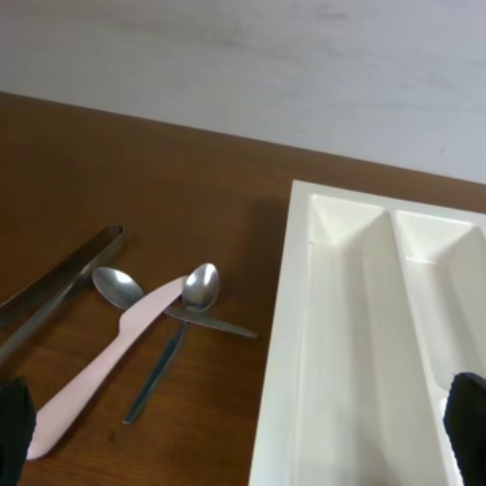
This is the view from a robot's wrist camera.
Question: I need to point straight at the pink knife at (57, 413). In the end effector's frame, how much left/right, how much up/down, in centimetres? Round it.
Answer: 11 cm left, 13 cm down

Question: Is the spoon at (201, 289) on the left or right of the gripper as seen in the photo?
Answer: left

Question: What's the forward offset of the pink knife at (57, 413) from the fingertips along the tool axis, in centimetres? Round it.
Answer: 11 cm

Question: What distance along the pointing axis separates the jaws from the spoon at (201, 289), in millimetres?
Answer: 211 mm

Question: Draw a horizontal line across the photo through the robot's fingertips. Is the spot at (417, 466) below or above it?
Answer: below

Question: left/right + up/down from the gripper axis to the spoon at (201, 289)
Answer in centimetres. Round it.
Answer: 3 cm left, 10 cm down

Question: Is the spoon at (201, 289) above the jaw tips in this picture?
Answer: yes

